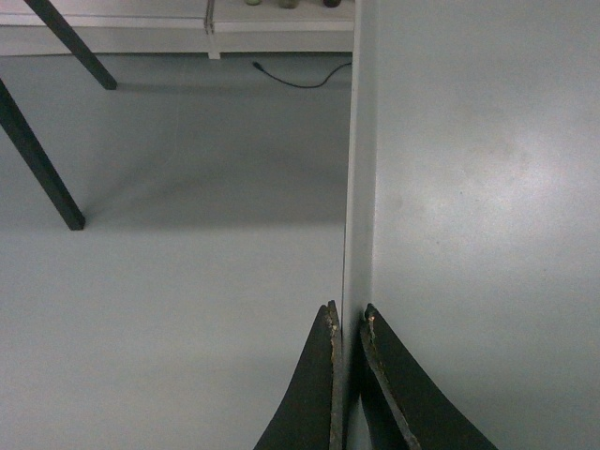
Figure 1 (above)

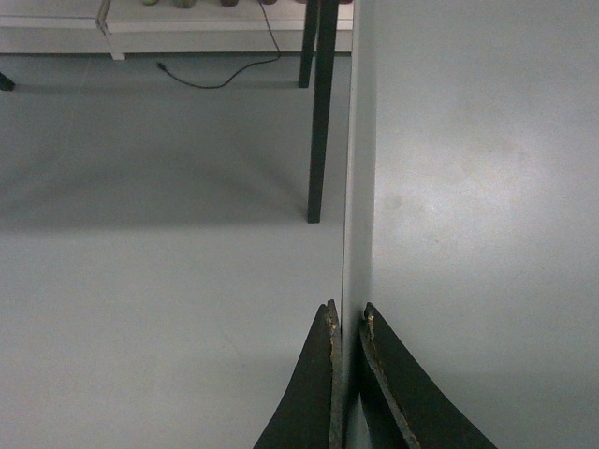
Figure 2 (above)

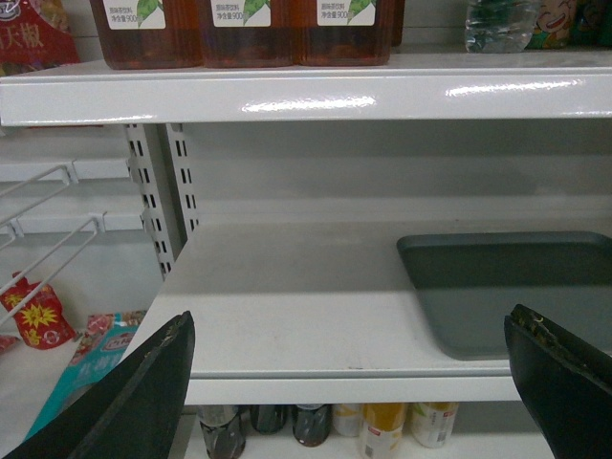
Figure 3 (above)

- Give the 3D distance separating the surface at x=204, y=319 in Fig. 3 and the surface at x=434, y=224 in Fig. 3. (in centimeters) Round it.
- ~41cm
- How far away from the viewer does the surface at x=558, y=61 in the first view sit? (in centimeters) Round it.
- ~13cm
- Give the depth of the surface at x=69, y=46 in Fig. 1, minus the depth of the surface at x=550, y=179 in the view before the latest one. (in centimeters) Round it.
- 89cm
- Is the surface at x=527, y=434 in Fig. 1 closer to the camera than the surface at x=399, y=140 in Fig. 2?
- yes
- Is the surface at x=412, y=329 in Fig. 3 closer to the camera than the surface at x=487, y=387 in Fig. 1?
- no
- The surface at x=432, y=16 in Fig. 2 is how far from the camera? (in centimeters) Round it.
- ~13cm
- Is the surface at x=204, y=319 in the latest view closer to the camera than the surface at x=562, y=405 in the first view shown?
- no
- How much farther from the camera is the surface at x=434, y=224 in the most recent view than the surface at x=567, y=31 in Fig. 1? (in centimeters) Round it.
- 54cm
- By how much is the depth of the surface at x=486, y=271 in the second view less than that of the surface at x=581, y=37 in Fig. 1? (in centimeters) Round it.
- 2cm
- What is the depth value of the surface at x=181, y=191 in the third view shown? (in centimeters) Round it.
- ~68cm
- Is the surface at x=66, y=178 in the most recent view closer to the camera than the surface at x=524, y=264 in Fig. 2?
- no
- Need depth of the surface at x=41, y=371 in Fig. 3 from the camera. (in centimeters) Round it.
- ~70cm
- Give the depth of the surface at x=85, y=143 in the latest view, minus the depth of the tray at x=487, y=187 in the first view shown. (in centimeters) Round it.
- 50cm
